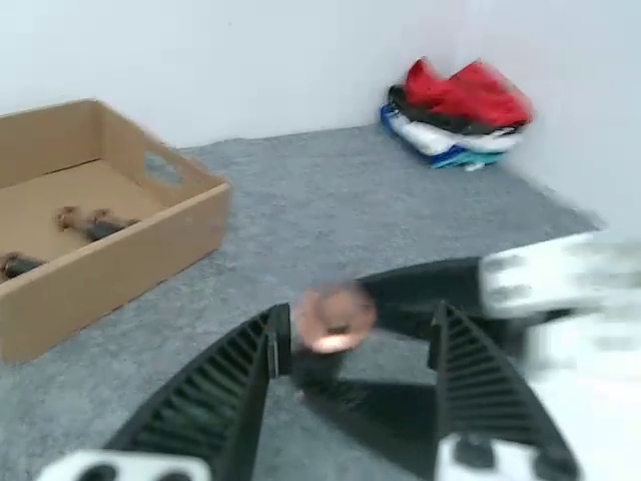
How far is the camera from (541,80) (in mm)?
655

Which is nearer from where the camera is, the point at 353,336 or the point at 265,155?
the point at 353,336

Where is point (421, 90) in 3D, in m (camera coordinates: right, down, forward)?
(0.152, -0.224, 0.677)

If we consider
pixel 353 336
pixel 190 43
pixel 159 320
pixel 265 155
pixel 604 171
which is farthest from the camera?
pixel 604 171

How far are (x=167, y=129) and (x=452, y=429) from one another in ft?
1.713

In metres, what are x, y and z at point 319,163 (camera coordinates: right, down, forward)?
(0.001, -0.100, 0.590)

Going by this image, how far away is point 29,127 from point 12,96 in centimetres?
4.0

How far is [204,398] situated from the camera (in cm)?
9.3

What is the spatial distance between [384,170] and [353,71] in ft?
0.529

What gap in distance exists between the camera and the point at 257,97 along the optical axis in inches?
23.01

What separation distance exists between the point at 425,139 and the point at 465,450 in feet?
1.982

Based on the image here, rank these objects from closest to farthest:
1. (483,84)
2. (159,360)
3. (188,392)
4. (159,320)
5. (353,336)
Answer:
(188,392)
(353,336)
(159,360)
(159,320)
(483,84)

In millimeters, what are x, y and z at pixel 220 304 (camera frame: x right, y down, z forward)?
(-81, 52, 371)

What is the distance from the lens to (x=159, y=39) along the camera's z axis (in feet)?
1.535

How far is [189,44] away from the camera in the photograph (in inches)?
19.29

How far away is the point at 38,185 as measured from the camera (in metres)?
0.428

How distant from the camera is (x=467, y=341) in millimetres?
106

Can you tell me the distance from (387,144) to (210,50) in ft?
0.949

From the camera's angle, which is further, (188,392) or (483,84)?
(483,84)

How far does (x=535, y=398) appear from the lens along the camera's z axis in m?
0.087

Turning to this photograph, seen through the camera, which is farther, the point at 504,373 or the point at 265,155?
the point at 265,155

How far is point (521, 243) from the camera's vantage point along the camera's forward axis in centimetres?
54.6

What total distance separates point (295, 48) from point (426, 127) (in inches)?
8.36
